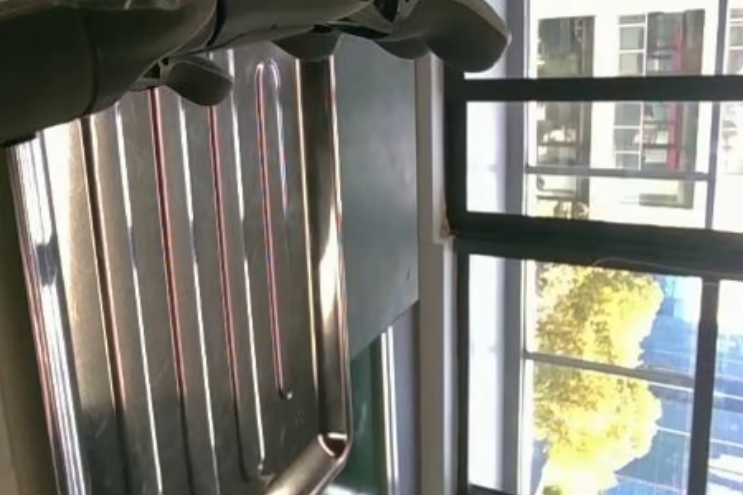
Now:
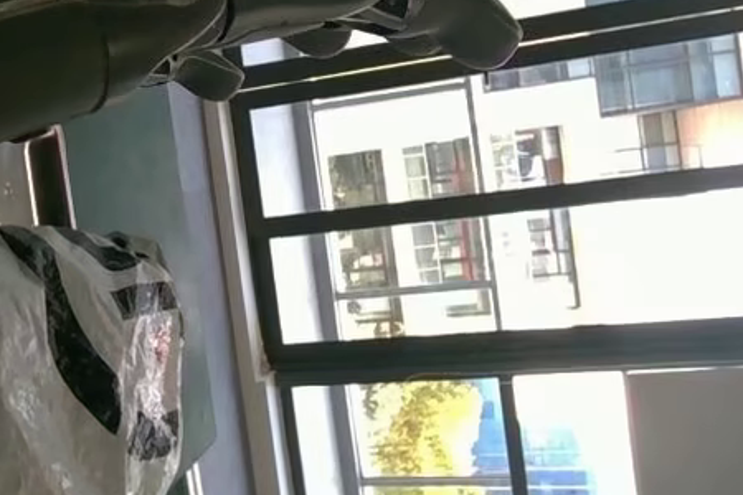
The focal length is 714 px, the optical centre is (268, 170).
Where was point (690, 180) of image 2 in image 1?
out of view
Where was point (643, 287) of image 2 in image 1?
out of view
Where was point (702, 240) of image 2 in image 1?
out of view
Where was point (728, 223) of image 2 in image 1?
out of view
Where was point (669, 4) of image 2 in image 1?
out of view
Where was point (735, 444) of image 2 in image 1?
out of view
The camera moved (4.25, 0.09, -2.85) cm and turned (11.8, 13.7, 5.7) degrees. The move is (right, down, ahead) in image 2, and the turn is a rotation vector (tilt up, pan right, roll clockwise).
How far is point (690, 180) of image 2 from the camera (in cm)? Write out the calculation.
Same point in image 1: out of view, so can't triangulate
Depth: about 210.1 cm
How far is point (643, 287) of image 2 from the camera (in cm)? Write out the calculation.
Same point in image 1: out of view, so can't triangulate
Depth: about 219.2 cm
